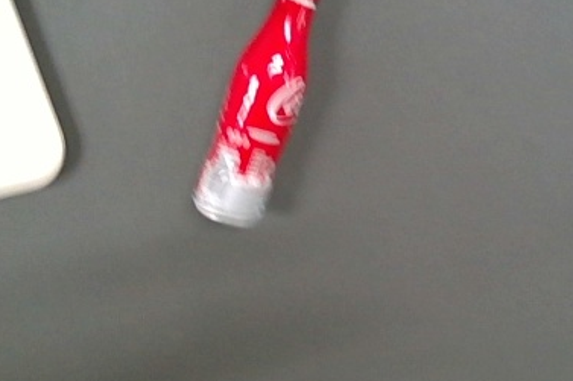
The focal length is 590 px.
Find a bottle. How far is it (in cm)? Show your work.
Location: (266, 91)
Opposite edges: (231, 83), (300, 107)
Size in pixels = sqrt((300 - 231)^2 + (107 - 83)^2) = 73 px
Real size: about 5.1 cm
Distance from the camera = focal length * real size / size in pixels = 590 * 5.1 / 73 = 41.2 cm
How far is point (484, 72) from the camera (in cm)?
44.8
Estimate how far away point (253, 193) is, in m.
0.426
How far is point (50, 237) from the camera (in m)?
0.477
